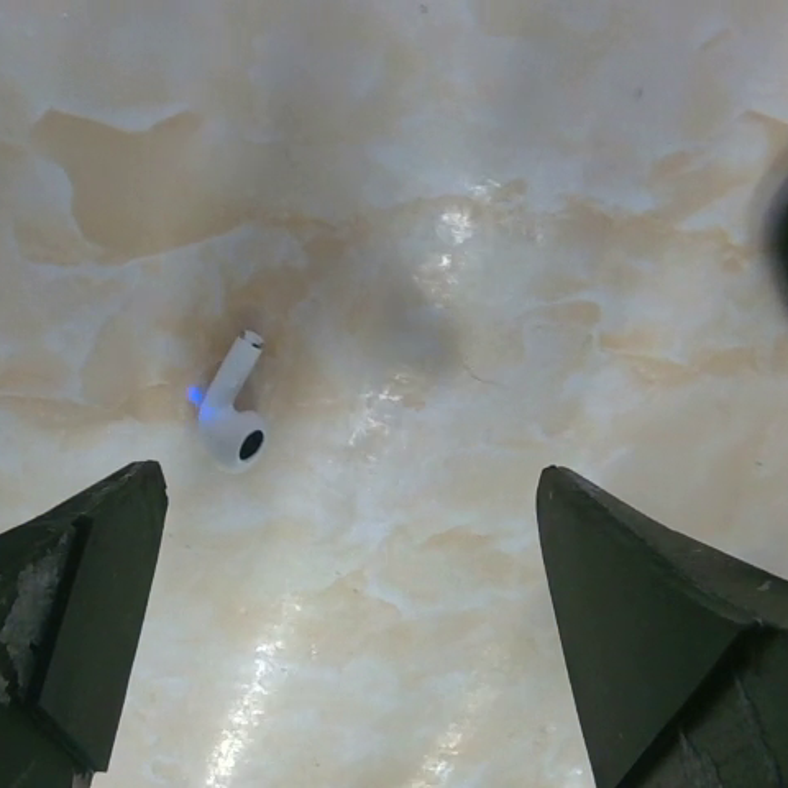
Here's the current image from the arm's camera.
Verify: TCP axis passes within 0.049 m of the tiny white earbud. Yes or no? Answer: yes
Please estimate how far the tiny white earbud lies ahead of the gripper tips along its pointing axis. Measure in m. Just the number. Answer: 0.020
